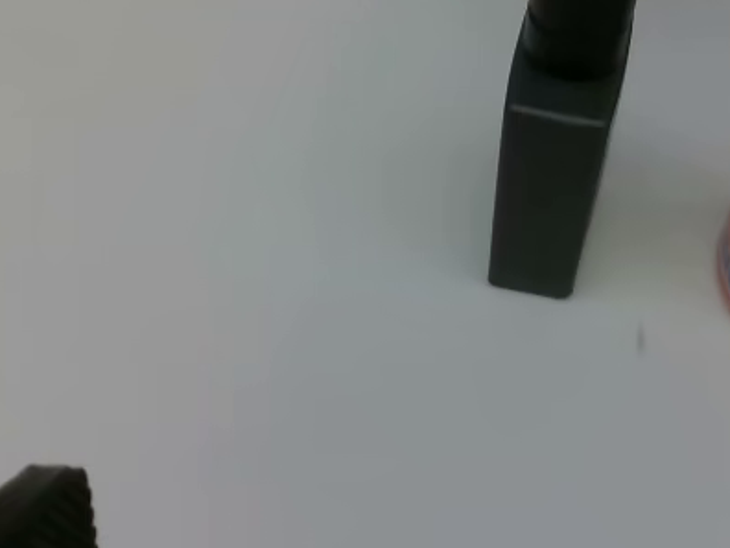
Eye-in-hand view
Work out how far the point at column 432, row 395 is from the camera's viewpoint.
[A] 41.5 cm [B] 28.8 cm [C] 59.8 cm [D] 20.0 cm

A

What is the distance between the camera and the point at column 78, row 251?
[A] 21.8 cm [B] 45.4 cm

B

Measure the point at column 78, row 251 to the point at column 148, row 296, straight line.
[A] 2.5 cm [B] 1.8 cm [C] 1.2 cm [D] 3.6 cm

D

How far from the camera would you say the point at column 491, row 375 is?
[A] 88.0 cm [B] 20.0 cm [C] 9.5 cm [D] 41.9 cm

D

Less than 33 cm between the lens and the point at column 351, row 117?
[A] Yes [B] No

B

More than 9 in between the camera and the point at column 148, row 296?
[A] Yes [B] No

A

